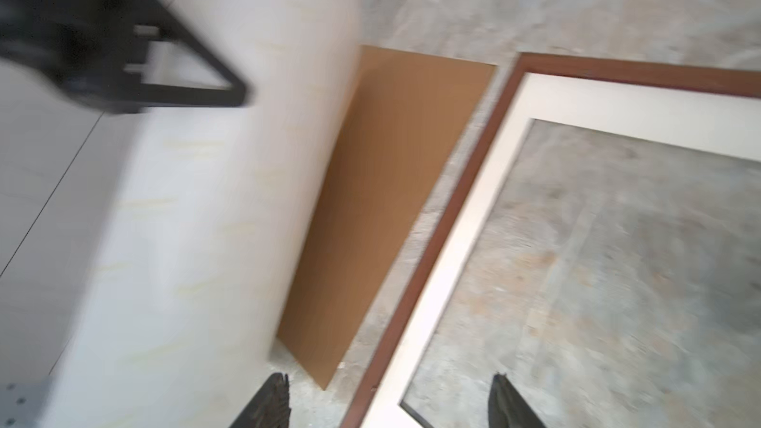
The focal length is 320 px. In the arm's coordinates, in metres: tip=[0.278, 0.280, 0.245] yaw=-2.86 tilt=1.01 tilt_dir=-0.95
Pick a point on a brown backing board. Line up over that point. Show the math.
Brown backing board: pixel (735, 83)
Going straight down, the gripper lands at: (511, 383)
Offset right in the image: about 0.220 m
Offset up in the image: about 0.215 m
Image right, in the arm's axes = (cos(yaw), sin(yaw)) = (cos(-2.86), sin(-2.86)) = (-0.961, -0.278)
Image up, in the arm's axes = (-sin(yaw), cos(yaw)) = (0.278, -0.961)
Move = offset right * image right + offset up * image up = 0.220 * (-0.961, -0.278) + 0.215 * (0.278, -0.961) = (-0.152, -0.268) m
Goal = tip + move = (0.278, 0.280) + (-0.152, -0.268) = (0.126, 0.012) m
Length of the move = sqrt((-0.152)^2 + (-0.268)^2) = 0.308 m
Lined up before the move (within 0.02 m)? 0.308 >= 0.02, so no
